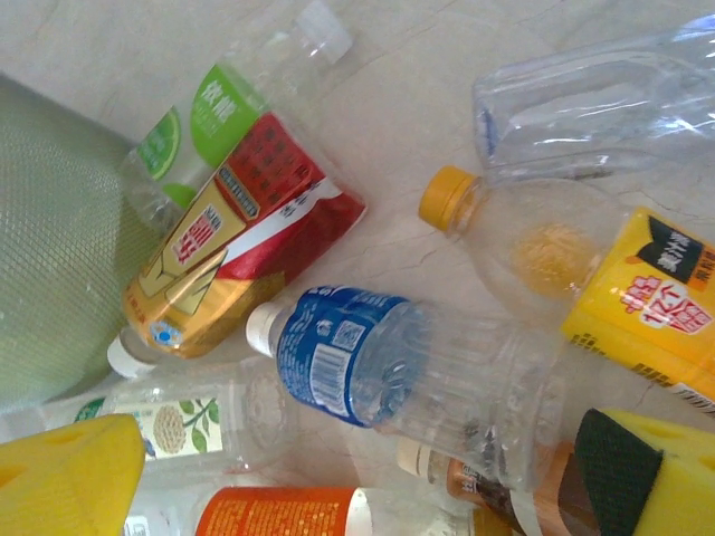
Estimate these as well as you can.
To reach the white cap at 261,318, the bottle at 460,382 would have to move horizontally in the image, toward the left.
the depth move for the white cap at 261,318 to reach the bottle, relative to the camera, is closer
